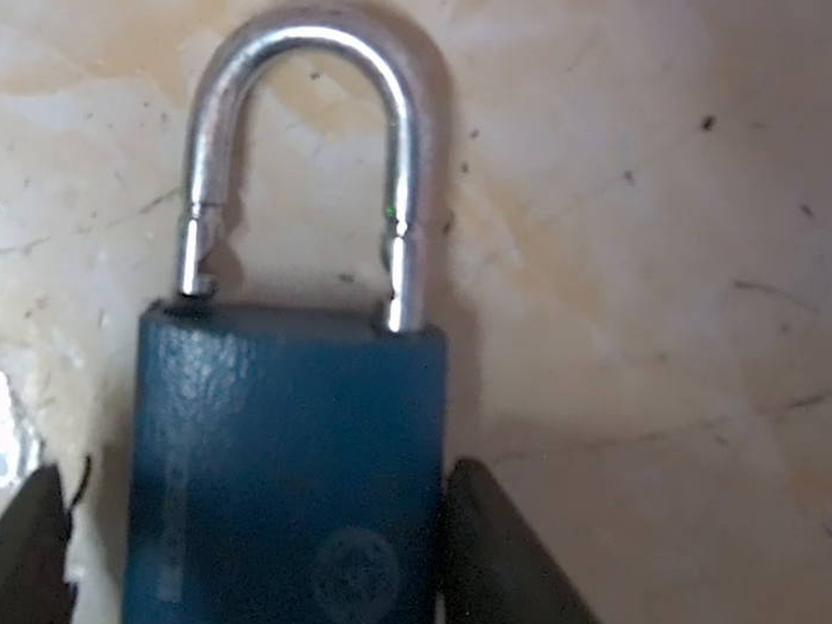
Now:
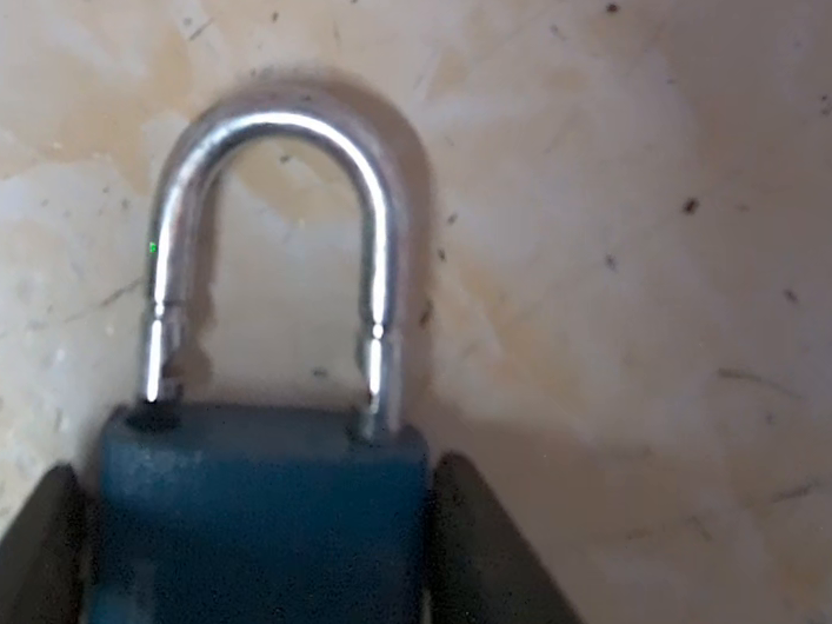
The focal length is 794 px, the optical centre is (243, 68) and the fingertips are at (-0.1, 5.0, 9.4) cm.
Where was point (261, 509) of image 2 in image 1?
[289, 389]
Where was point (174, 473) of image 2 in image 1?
[207, 359]
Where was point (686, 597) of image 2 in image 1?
[700, 500]
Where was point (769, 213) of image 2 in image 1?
[785, 130]
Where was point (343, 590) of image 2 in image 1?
[365, 468]
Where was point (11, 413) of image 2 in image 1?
[57, 310]
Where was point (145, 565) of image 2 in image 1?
[180, 440]
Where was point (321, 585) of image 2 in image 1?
[345, 463]
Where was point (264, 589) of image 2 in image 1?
[291, 464]
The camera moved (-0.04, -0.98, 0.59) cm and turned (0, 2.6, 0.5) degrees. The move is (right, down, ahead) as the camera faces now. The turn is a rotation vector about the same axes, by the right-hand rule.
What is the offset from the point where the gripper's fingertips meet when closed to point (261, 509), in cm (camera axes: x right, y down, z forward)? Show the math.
Same point in image 1: (289, 389)
Lens distortion: small
Corrected for the turn = (289, 389) rotated by (0, -2.6, -0.5) degrees = (256, 388)
Parallax in y = 388 - 509 = -121 px
Pixels from centre = 388 - 68 = 320 px
Depth = (focal length * move down - pixels from centre * move ahead) / parallax = (794 * (-0.98) - 320 * 0.59) / (-121) = (-778.12 - 188.8) / (-121) = -966.92 / (-121) = 8.0 cm
Right of the camera ≈ 0.2 cm
Down from the camera ≈ 4.2 cm
Offset = (right, down, depth) - fingertips = (0.2, 4.2, 8.0) - (-0.1, 5.0, 9.4) = (0.3, -0.8, -1.4) cm
Between the fingers? maybe
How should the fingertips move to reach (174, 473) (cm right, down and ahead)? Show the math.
Same point in image 1: (207, 359)
Lens distortion: small
Corrected for the turn = (207, 359) rotated by (0, -2.6, -0.5) degrees = (173, 360)
Parallax in y = 360 - 473 = -113 px
Pixels from centre = 360 - 68 = 292 px
Depth = (focal length * move down - pixels from centre * move ahead) / parallax = (794 * (-0.98) - 292 * 0.59) / (-113) = (-778.12 - 172.28) / (-113) = -950.4 / (-113) = 8.4 cm
Right of the camera ≈ -0.7 cm
Down from the camera ≈ 4.0 cm
Offset = (right, down, depth) - fingertips = (-0.7, 4.0, 8.4) - (-0.1, 5.0, 9.4) = (-0.6, -1.0, -1.0) cm
Between the fingers? maybe
